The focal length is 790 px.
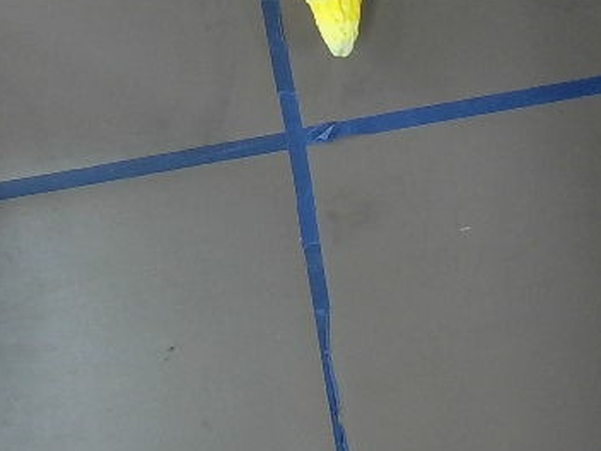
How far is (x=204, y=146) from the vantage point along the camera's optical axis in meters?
0.451

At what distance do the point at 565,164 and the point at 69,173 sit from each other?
0.932 ft

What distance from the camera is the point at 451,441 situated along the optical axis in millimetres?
487

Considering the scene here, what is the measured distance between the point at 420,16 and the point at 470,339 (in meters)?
0.190

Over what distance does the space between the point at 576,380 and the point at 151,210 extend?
277 mm

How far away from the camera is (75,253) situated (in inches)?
17.99

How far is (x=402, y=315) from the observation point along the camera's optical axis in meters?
0.473

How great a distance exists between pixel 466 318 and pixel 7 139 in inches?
11.20

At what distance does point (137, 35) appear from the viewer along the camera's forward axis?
17.31 inches

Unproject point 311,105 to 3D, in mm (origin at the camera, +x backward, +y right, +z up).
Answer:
(-450, 6, 67)

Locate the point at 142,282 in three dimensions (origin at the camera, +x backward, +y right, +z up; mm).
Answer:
(-462, -92, -34)

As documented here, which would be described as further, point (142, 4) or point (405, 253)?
point (405, 253)

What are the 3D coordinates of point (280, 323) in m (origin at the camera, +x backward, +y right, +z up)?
(-0.470, -0.012, -0.059)

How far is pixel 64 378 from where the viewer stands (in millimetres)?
469

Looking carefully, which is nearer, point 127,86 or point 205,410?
point 127,86

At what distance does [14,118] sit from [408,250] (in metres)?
0.235

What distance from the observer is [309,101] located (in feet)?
1.476

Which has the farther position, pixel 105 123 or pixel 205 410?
pixel 205 410

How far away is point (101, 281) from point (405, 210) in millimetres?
181

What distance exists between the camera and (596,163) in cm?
46.3

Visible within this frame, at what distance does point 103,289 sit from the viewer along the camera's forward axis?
461 mm
